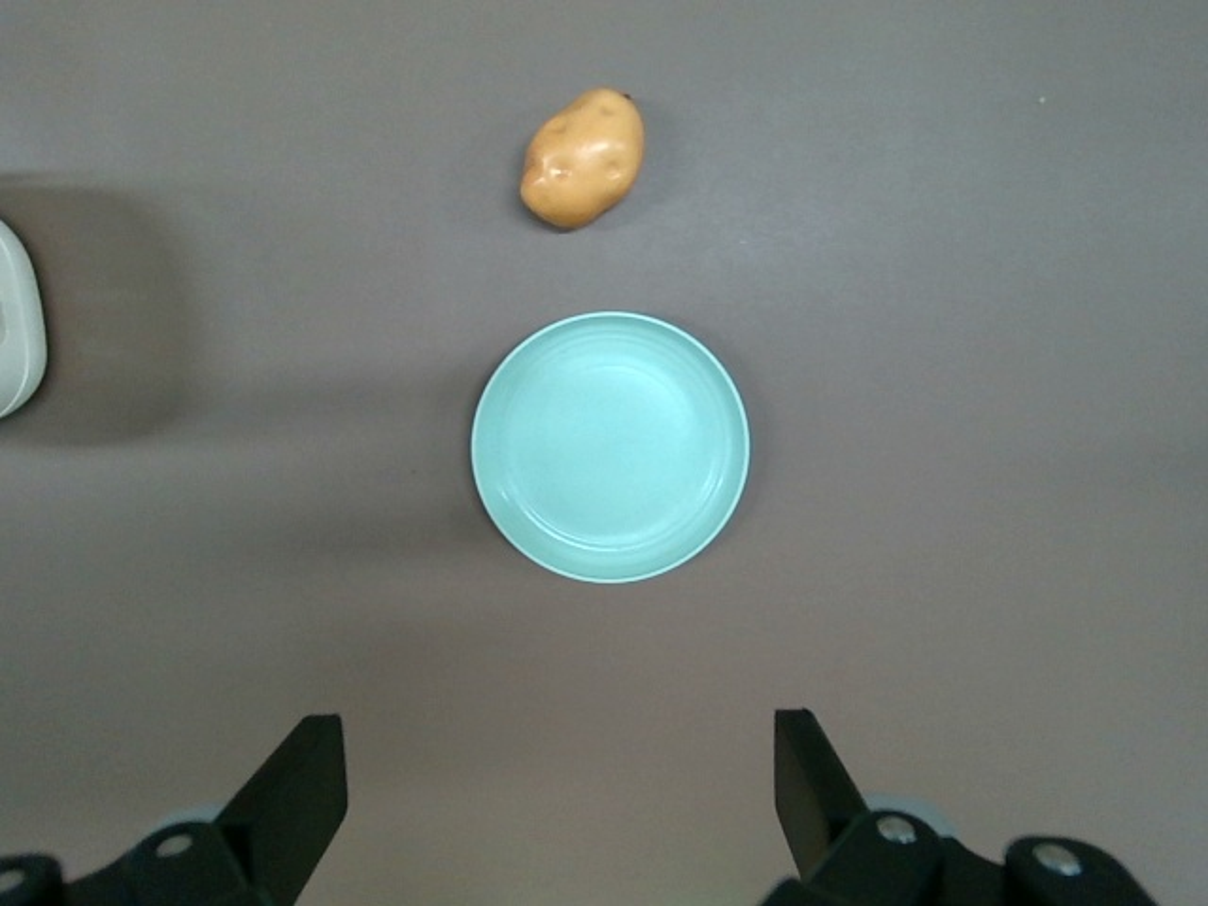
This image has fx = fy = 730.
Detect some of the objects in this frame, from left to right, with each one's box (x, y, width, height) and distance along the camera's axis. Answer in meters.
white plastic object: [0, 221, 47, 196], 0.477 m
turquoise plate: [472, 311, 277, 272], 0.526 m
brown potato: [521, 87, 123, 143], 0.443 m

